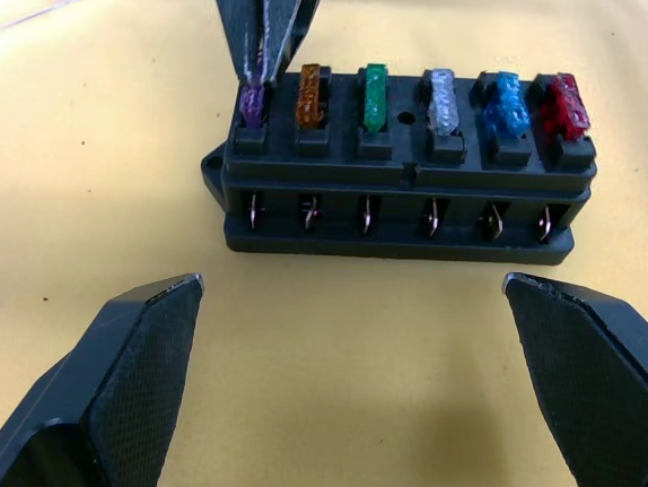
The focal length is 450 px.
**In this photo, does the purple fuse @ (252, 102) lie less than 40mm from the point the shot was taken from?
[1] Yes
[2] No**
2

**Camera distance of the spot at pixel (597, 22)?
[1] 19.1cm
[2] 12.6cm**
1

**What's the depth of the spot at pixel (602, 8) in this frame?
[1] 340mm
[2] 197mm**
2

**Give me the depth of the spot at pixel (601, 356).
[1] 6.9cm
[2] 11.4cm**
1

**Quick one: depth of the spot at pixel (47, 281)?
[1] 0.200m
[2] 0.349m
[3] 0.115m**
3

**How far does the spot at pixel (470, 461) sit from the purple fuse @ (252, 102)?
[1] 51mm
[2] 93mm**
2

